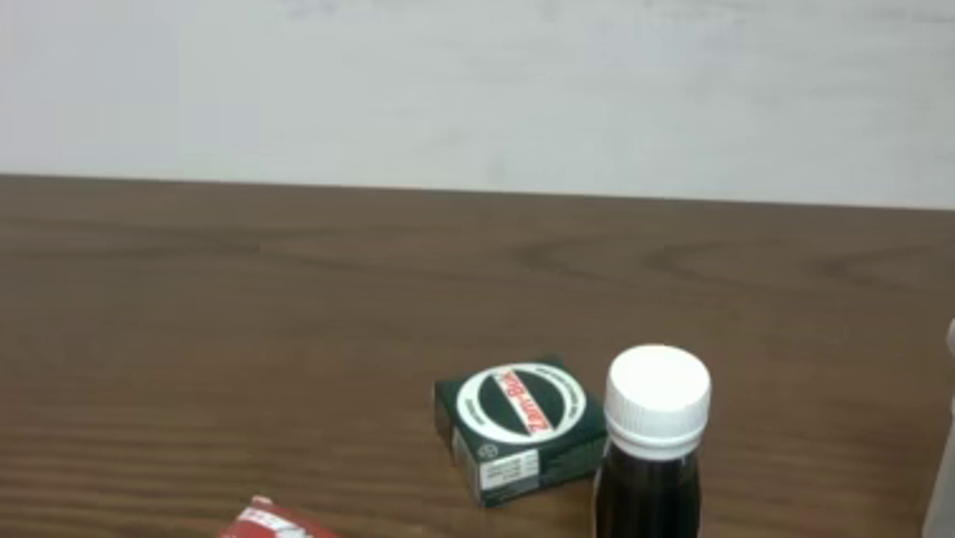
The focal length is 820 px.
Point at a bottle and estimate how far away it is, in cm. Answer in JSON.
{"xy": [660, 387], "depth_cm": 22.9}
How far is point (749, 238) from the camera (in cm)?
57.0
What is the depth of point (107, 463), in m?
0.353
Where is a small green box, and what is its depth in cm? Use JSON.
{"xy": [519, 418], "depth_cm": 34.9}
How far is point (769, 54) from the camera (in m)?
0.564
